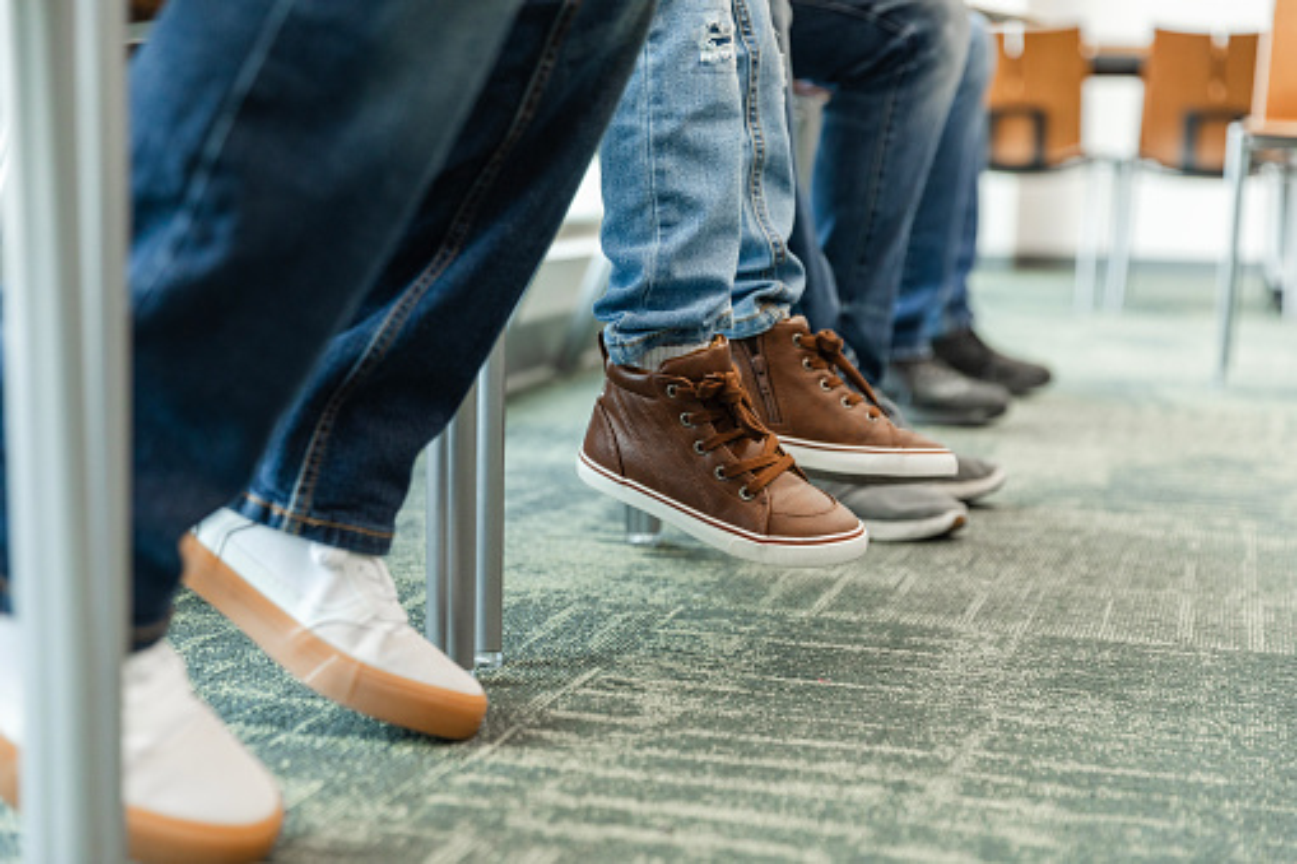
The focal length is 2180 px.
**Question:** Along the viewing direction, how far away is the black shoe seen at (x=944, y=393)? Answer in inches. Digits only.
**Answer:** 102.2

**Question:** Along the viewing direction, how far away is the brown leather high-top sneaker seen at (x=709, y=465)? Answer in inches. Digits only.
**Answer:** 63.4

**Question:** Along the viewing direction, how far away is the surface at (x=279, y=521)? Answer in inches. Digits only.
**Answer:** 52.7

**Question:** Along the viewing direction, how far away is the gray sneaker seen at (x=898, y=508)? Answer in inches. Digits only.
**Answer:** 77.3

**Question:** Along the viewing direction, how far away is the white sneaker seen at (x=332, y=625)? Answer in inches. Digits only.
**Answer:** 52.7

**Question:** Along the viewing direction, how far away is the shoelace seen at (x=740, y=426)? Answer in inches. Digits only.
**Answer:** 64.0

